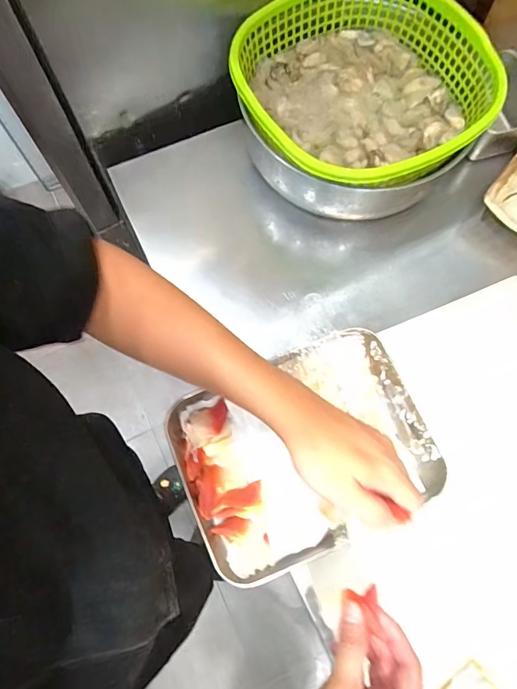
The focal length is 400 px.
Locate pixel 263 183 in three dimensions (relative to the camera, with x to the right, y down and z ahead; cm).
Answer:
(0.6, -23.2, 59.8)

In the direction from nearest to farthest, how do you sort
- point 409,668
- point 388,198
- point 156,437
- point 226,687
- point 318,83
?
point 409,668 < point 388,198 < point 318,83 < point 226,687 < point 156,437

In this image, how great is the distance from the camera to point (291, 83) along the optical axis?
58.8 cm

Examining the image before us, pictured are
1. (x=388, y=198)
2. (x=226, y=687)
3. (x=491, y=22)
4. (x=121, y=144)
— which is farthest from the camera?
(x=226, y=687)

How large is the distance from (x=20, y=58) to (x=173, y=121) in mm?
210

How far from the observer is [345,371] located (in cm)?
44.7

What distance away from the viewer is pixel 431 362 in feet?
1.66

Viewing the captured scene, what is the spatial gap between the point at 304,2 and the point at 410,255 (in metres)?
0.37

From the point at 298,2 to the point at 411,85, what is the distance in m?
0.19

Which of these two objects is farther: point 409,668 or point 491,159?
point 491,159

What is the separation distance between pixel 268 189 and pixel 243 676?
1.25m

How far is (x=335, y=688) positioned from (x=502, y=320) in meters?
0.45

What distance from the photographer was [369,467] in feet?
0.97

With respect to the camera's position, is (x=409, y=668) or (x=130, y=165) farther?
(x=130, y=165)

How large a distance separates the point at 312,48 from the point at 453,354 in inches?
19.07

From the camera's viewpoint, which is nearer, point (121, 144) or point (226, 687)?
point (121, 144)

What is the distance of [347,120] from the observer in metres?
0.57

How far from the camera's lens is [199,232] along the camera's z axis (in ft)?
2.09

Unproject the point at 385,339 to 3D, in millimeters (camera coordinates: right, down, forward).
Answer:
(157, -5, 500)

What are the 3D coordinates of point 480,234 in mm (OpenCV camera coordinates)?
(328, -161, 607)

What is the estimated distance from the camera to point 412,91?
59.6 centimetres

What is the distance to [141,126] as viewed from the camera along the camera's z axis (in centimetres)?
64.3

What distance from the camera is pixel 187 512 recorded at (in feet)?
4.02
